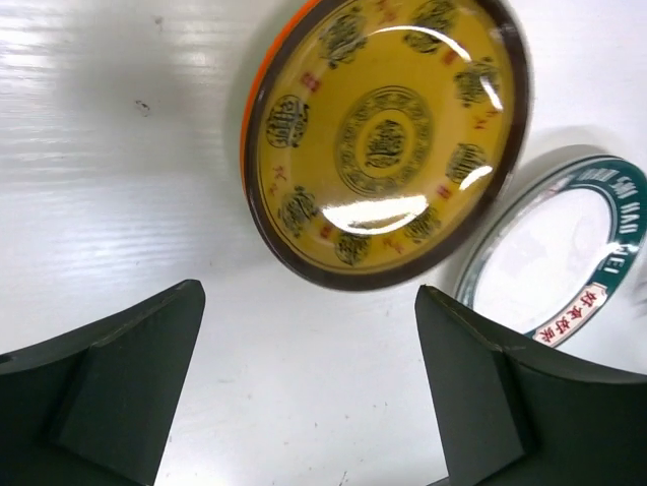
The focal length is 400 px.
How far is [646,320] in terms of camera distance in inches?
17.57

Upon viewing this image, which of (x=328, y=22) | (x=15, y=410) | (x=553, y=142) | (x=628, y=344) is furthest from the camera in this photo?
(x=628, y=344)

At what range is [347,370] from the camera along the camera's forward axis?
291 mm

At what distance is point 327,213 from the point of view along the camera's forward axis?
0.20m

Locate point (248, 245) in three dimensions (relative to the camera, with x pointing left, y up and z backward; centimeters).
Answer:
(4.0, -0.1, -21.1)

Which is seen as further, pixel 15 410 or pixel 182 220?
pixel 182 220

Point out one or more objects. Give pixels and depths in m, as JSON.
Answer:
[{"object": "amber plate", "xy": [384, 141], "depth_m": 0.195}, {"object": "white plate", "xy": [567, 275], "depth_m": 0.322}]

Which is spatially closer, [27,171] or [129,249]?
[27,171]

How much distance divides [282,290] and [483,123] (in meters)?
0.14

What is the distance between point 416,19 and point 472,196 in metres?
0.10

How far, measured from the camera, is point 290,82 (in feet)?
0.52

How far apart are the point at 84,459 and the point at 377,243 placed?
168 millimetres

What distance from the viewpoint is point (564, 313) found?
341mm

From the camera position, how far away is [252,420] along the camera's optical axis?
0.28 meters

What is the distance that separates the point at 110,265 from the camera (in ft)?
0.62

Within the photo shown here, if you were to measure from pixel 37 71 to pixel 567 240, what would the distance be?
333 mm

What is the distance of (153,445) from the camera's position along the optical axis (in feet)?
0.36

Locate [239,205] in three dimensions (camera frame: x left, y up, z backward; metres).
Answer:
(0.042, 0.018, -0.198)
